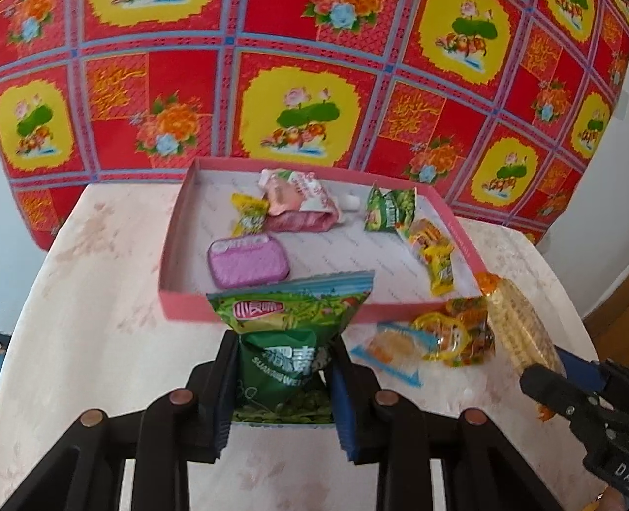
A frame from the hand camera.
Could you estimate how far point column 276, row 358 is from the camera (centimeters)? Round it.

Depth: 9 cm.

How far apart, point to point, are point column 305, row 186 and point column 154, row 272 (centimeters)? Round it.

~16 cm

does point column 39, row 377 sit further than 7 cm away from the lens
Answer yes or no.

Yes

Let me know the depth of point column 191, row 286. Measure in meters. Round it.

Around 0.21 m.

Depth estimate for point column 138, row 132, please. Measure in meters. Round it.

0.24 m, roughly.

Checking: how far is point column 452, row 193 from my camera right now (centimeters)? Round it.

Around 37 cm.

